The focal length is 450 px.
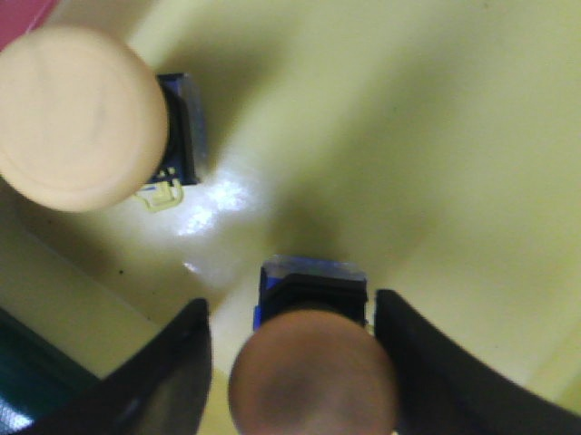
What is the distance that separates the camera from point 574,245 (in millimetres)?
176

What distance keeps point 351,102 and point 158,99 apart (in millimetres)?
90

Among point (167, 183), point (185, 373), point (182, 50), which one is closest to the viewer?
point (185, 373)

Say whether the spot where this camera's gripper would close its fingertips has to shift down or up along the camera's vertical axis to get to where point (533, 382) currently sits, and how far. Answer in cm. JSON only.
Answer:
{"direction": "down", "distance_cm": 3.9}

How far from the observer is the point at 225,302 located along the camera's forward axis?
17.7cm

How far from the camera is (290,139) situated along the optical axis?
0.559 ft

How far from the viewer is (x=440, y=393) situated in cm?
7.3

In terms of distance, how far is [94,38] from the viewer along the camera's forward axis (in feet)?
0.30

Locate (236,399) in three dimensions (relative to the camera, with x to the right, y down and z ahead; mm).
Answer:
(-11, 40, 93)

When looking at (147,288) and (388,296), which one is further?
(147,288)

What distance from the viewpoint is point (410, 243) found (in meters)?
0.17

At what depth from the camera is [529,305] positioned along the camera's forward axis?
0.584ft

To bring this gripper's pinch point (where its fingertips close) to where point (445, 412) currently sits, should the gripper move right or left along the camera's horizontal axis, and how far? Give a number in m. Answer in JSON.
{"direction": "right", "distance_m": 0.022}

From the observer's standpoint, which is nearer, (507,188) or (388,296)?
(388,296)

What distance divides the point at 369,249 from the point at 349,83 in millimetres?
64

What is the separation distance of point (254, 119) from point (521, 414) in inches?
5.18

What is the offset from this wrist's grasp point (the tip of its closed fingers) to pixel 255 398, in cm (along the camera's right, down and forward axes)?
(-0.9, 0.7, -2.6)

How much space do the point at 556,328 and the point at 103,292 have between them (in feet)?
0.58

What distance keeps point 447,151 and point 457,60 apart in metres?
0.03

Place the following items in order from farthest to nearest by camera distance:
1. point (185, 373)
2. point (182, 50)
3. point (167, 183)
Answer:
point (182, 50), point (167, 183), point (185, 373)

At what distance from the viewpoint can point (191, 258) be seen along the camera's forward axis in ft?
0.57

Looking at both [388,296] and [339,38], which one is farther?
[339,38]

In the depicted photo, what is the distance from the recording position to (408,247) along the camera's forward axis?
0.17 metres

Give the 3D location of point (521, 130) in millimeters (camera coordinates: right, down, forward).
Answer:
(89, -29, 171)

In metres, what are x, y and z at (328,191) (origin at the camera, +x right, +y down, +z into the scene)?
(0.016, -0.006, 0.172)

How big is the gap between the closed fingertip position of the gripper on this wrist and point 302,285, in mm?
12

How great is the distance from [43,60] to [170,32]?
3.21 inches
